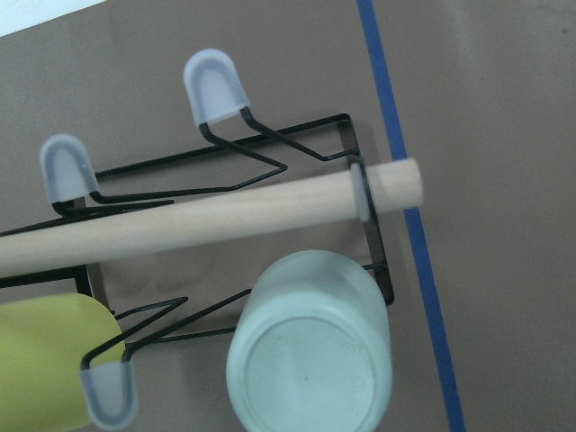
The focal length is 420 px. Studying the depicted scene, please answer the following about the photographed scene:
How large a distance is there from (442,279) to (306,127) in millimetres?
140

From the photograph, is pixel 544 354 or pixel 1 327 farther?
pixel 544 354

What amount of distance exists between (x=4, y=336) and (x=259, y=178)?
0.178m

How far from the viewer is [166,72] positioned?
31.9cm

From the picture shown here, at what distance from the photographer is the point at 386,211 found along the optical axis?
0.116 metres

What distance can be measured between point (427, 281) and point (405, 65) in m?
0.149

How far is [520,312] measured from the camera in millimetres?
273

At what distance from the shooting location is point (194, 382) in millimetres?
313

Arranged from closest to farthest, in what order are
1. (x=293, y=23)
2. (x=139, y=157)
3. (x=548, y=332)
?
(x=548, y=332) → (x=293, y=23) → (x=139, y=157)

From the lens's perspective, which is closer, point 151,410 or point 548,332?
point 548,332

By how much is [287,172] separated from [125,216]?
18.1cm

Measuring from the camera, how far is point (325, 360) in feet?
0.468

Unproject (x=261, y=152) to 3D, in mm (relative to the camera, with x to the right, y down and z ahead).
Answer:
(-19, -48, 305)

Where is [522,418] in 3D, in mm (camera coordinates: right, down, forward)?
(153, 131, 272)

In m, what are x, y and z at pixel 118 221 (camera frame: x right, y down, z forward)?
(-0.052, 0.001, 0.129)

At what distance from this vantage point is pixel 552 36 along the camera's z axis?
0.887 ft

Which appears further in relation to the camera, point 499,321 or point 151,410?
point 151,410

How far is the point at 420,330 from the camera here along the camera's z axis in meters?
0.284

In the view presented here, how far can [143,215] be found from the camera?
5.04 inches

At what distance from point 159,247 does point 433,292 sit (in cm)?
21.1

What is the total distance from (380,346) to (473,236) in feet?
0.542

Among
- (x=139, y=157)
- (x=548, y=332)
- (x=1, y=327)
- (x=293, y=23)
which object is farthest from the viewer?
(x=139, y=157)

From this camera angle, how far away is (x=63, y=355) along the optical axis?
19.5cm
